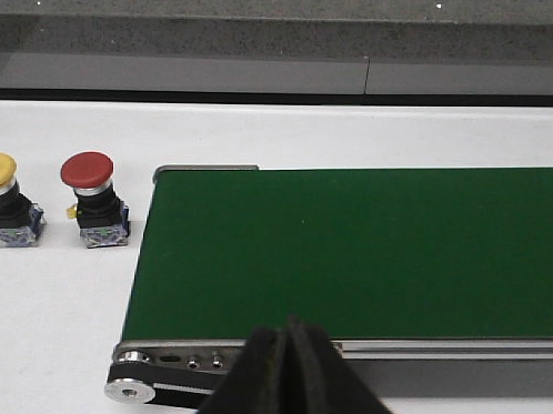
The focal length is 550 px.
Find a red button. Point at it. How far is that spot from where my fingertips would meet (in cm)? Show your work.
Where the fingertips would meet: pixel (281, 395), depth ≈ 11.6 cm
Red button: pixel (86, 170), depth ≈ 40.7 cm
Forward = object depth - fingertip depth = 40.7 - 11.6 = 29.1 cm
Right of the fingertips ≈ -14.5 cm
Down from the fingertips ≈ -8.4 cm
Total distance = √(forward² + right² + down²) = √(29.1² + (-14.5)² + (-8.4)²) = 33.6 cm
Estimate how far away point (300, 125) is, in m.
0.57
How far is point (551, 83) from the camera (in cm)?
57.7
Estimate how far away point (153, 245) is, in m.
0.36
